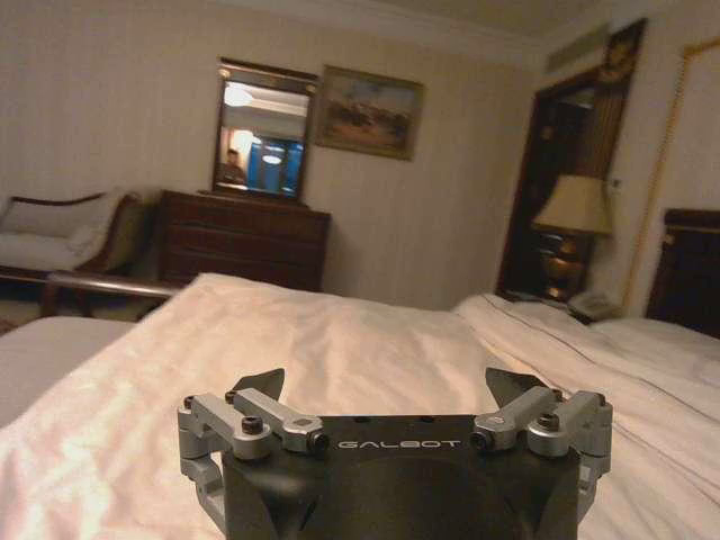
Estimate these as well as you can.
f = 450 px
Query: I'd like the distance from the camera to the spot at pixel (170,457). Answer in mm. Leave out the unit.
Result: 609
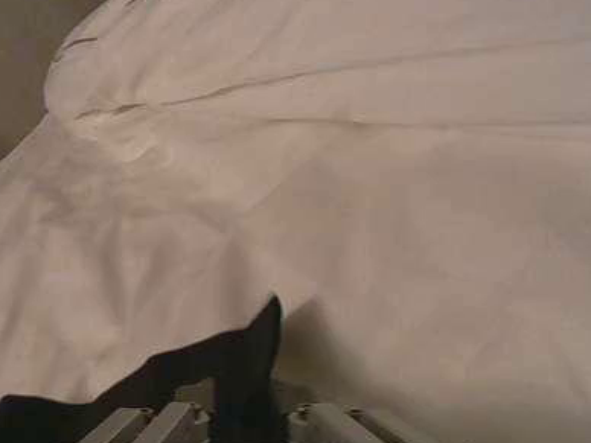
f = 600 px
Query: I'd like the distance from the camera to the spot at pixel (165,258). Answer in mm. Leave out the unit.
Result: 390
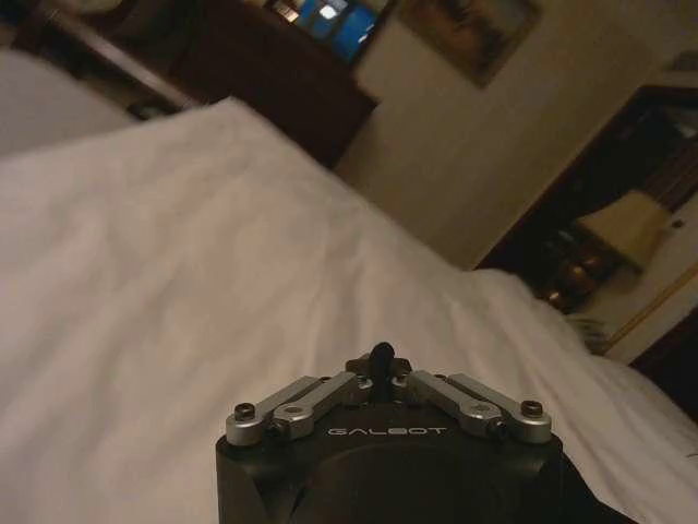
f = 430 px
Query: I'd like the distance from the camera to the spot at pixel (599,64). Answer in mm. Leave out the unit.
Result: 3004
